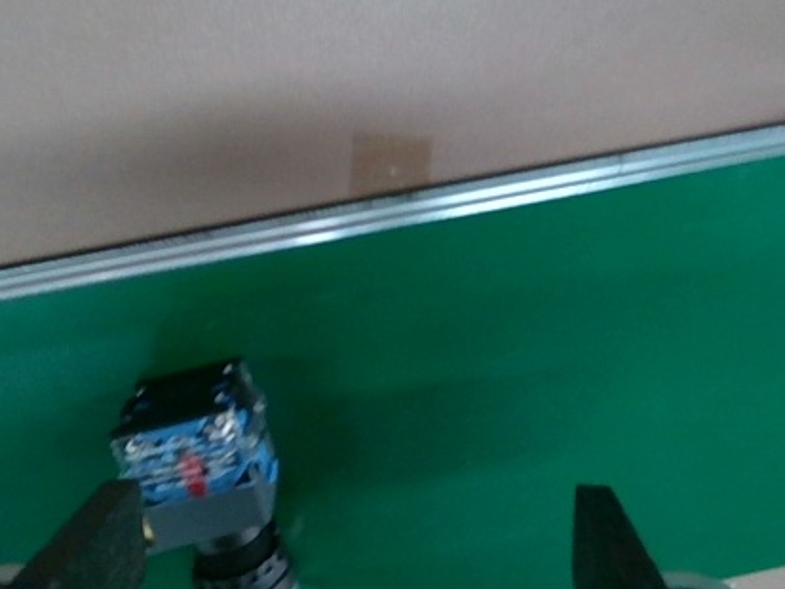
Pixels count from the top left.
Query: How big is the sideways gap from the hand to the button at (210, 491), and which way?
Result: 0.044 m to the left
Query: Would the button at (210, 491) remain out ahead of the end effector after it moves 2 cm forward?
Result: yes
